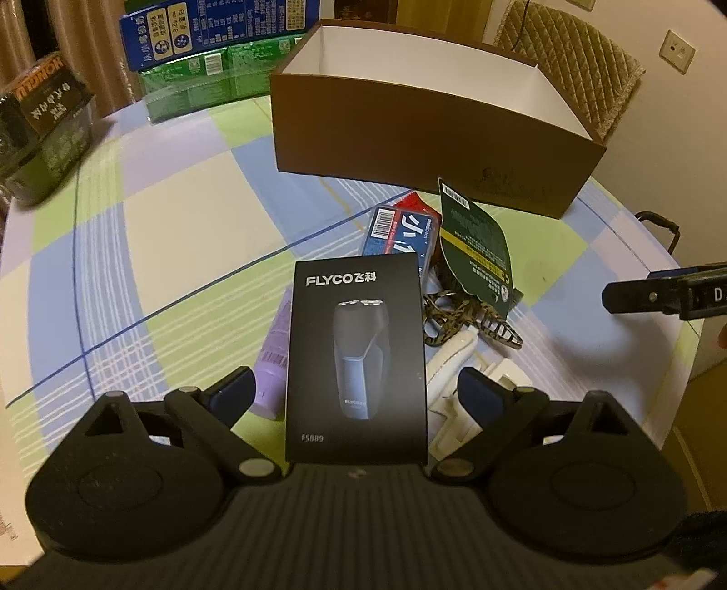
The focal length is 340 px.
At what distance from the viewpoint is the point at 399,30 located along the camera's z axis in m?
0.379

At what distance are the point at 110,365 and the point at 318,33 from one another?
1.577ft

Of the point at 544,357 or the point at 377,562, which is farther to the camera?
the point at 544,357

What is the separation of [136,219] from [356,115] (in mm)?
252

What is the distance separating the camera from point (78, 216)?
297 millimetres

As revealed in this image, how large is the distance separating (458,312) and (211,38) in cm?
46.1

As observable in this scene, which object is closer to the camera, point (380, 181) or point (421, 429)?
point (421, 429)

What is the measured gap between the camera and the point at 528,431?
7.4 centimetres

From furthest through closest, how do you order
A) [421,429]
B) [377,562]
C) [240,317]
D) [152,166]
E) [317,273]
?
[152,166], [240,317], [317,273], [421,429], [377,562]

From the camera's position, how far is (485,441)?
0.069m

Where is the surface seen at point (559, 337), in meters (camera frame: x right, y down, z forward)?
(0.185, 0.040, 0.274)

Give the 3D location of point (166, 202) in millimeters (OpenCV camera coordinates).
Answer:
(-210, -101, 316)

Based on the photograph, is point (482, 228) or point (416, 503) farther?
point (482, 228)

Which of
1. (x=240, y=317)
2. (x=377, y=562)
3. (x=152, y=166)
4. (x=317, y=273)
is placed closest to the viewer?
(x=377, y=562)

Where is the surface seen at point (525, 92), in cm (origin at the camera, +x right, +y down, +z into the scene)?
(26.5, -32.4, 42.5)

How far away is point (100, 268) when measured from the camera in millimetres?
268

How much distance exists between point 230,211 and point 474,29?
38.80 inches

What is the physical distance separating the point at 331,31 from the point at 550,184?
37.2cm

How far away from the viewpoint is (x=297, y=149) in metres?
0.320

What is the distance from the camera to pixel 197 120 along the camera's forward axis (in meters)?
0.401

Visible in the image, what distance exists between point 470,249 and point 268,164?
24.2cm

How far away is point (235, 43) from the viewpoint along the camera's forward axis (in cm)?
35.2

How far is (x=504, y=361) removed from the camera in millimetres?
231
